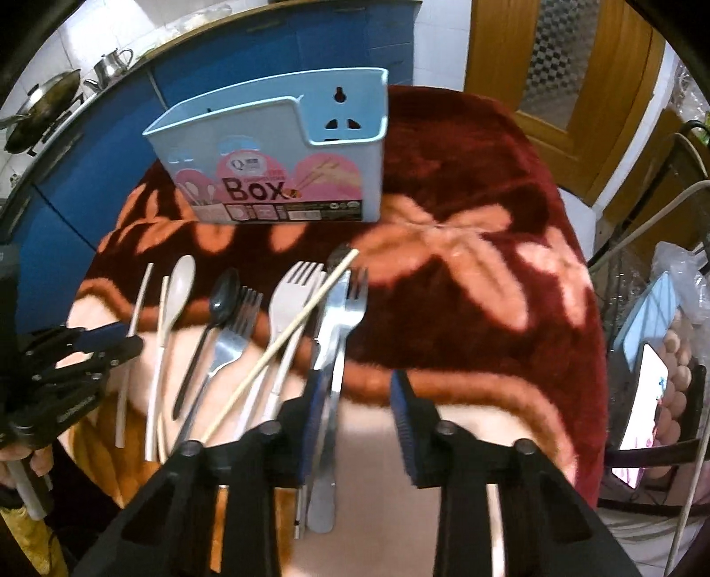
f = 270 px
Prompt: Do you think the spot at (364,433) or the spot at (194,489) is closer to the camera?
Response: The spot at (194,489).

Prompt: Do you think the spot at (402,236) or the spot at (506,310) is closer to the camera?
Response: The spot at (506,310).

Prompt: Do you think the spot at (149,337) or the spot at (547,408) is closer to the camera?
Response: The spot at (547,408).

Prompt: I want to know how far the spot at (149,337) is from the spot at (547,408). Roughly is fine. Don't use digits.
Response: Three hundred seven millimetres.

